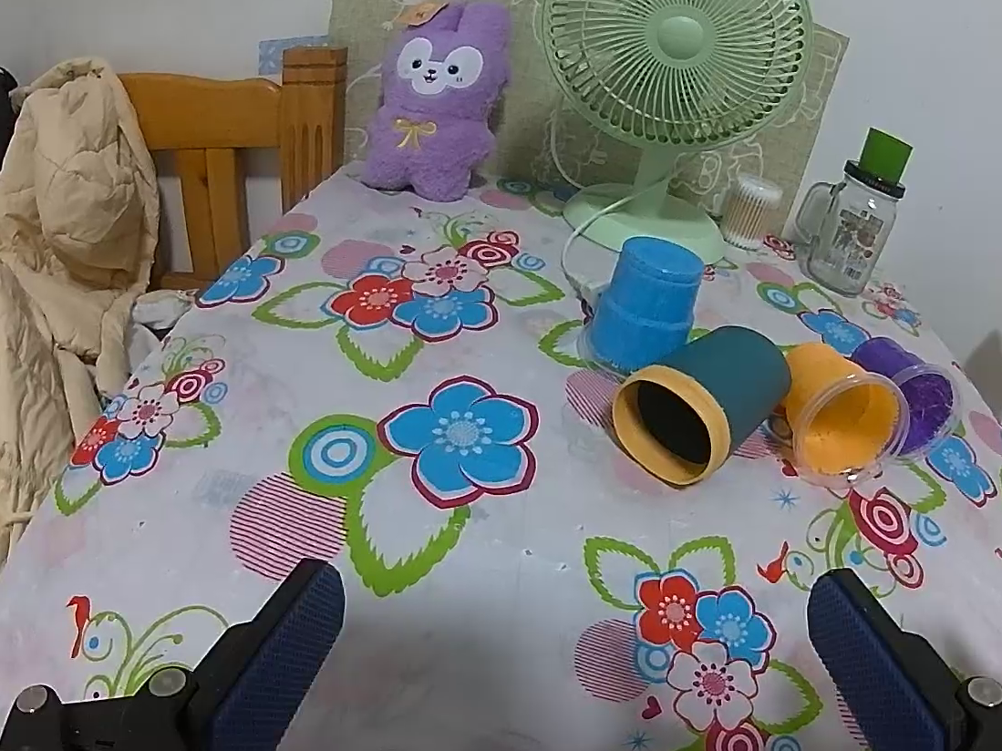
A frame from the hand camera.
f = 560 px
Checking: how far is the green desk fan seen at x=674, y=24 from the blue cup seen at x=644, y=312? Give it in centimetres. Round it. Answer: Approximately 23 cm.
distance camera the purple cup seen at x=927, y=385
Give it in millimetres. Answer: Roughly 347 mm from the viewpoint.
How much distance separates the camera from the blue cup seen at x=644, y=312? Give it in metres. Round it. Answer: The blue cup seen at x=644, y=312 sits about 0.33 m away.
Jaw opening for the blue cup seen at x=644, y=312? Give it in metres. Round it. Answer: I'd estimate 0.06 m.
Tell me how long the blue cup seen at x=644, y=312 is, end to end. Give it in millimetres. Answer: Roughly 89 mm at its longest.
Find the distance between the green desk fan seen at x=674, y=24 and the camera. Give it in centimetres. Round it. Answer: 34 cm from the camera.
